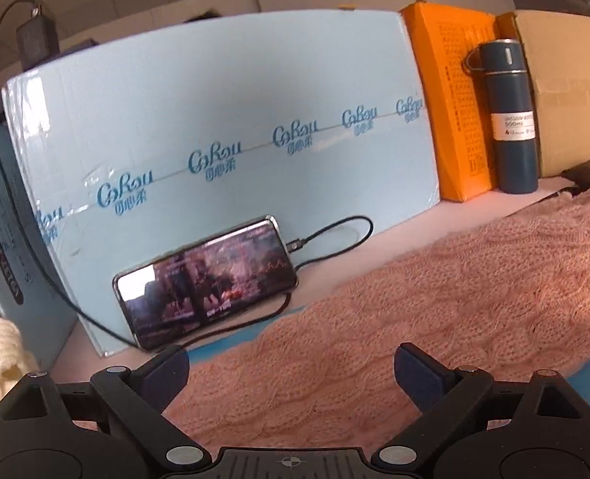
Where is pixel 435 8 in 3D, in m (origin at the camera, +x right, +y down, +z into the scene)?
(0.189, -0.317, 0.394)

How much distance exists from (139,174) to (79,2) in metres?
3.51

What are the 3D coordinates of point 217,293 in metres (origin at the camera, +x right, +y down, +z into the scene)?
(-0.068, 0.048, 0.314)

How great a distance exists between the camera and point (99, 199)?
27.5 centimetres

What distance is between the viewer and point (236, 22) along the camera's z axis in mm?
304

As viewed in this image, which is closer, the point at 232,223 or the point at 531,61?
the point at 232,223

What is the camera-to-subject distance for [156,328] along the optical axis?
0.955 ft

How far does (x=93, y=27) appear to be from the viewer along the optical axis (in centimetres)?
303.4

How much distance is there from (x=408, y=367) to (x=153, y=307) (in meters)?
0.24

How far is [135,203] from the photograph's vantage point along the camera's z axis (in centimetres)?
29.0

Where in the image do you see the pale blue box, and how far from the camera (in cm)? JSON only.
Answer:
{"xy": [219, 145], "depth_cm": 31.8}

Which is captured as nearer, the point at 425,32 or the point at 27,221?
the point at 27,221

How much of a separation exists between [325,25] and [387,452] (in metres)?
0.40

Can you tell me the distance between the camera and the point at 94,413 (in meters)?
0.08

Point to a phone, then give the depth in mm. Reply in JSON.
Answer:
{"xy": [206, 281], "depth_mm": 312}

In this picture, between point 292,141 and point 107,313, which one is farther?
point 292,141

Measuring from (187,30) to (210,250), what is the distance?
0.21 metres

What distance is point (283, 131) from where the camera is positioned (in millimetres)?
346

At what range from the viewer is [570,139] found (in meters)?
0.45
